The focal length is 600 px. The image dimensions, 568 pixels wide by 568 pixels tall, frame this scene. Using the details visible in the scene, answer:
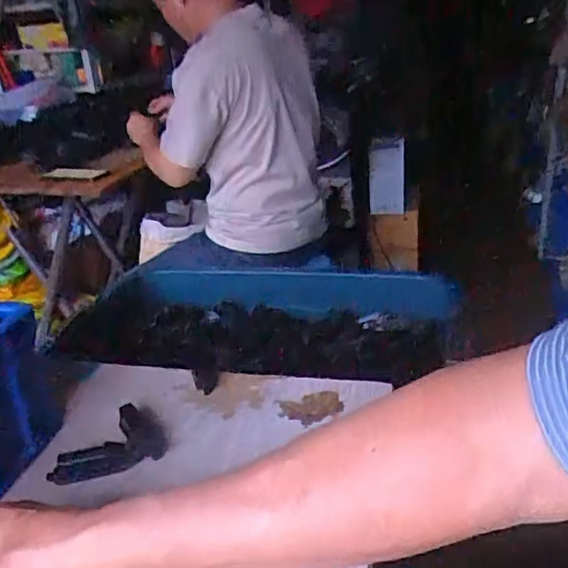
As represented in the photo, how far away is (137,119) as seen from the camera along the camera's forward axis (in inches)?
66.84

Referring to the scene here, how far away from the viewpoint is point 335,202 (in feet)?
7.50

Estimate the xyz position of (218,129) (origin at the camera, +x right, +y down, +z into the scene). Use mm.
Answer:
(-155, -366, 1417)

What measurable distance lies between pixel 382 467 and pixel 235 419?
270 mm

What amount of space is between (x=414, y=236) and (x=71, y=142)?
1514mm

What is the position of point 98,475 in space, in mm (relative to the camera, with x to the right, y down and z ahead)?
(-151, 157, 489)

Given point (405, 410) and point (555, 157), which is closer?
point (405, 410)

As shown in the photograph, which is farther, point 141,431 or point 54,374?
point 54,374

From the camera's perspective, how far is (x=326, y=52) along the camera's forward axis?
5.385ft

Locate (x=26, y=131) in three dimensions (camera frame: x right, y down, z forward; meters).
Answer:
(-1.100, -0.651, 2.552)

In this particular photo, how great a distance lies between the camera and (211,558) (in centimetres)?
31.1

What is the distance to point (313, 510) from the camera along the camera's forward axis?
0.981ft

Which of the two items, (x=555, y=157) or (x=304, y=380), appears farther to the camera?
(x=555, y=157)

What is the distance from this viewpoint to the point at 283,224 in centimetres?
149.6

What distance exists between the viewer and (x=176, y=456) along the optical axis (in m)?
0.51

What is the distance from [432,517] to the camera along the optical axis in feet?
0.95

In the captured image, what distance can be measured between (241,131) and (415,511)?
1.26 m

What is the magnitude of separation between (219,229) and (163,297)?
50.2 cm

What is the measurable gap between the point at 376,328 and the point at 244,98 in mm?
672

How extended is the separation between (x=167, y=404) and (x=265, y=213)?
941 mm

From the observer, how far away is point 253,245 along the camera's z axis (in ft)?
4.86

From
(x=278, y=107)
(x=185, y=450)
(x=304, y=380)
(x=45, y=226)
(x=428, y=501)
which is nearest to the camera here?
(x=428, y=501)

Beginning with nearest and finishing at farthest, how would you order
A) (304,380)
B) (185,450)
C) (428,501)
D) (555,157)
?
(428,501)
(185,450)
(304,380)
(555,157)
